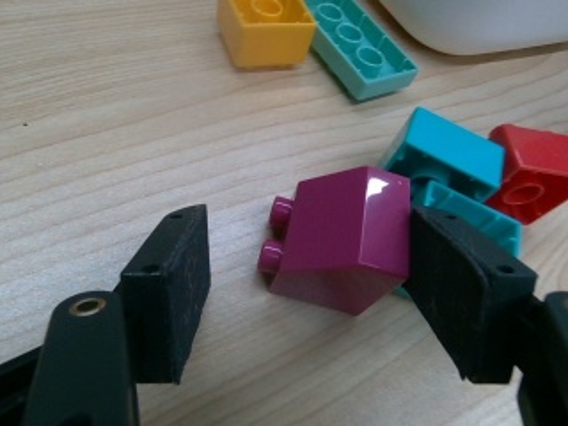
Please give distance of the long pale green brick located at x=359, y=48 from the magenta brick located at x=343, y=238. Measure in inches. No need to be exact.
around 5 inches
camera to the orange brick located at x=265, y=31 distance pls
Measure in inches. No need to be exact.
around 6 inches
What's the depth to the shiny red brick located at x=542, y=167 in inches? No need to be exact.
around 5 inches
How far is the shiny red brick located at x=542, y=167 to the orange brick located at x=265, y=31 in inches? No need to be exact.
around 4 inches
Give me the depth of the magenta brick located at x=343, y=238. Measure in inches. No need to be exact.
around 3 inches
